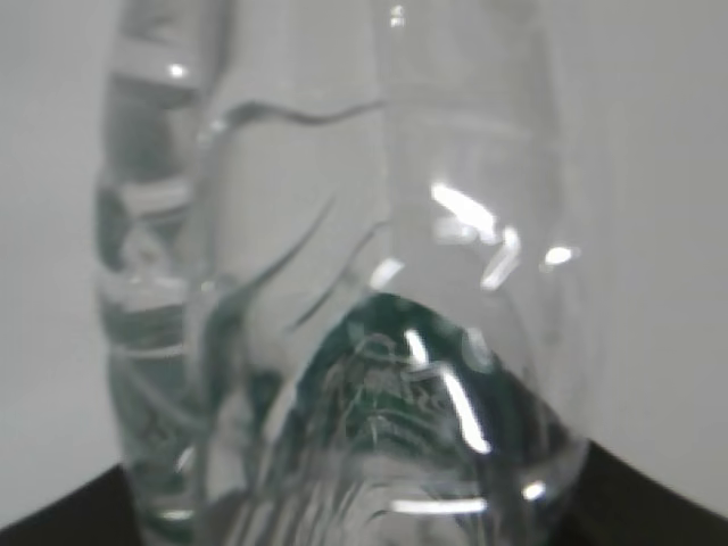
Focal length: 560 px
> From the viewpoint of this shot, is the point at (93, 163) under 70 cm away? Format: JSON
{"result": true}
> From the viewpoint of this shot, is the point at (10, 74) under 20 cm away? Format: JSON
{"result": false}
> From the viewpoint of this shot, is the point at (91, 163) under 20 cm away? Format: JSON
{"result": false}
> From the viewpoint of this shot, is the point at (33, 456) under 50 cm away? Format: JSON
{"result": true}
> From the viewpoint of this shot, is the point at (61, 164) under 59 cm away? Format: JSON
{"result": true}
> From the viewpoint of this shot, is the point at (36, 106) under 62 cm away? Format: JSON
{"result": true}
